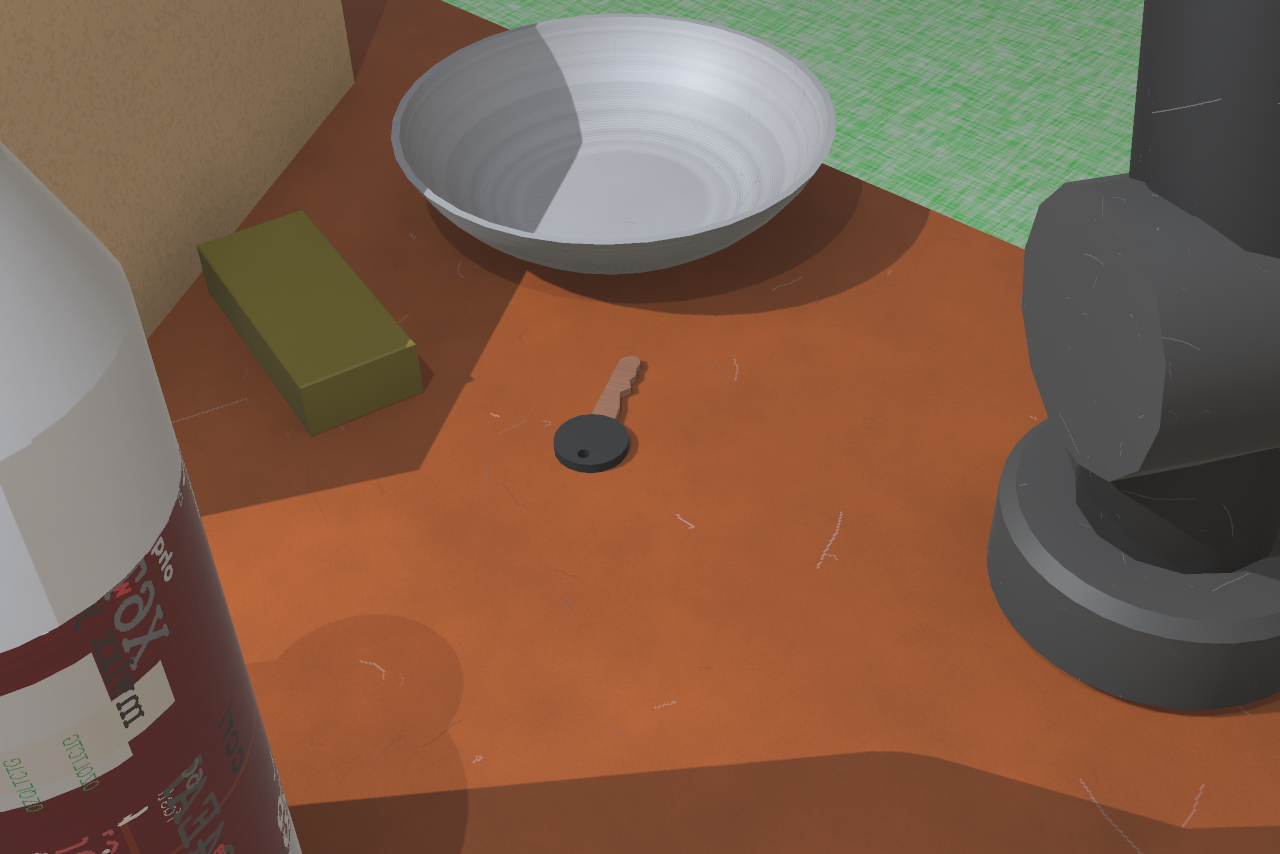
camera range to the block at (310, 321): 20.1 in
distance the key at (599, 428) to the bowl at (613, 139): 6.9 in
the key at (599, 428)-the bowl at (613, 139) closer to camera: the key
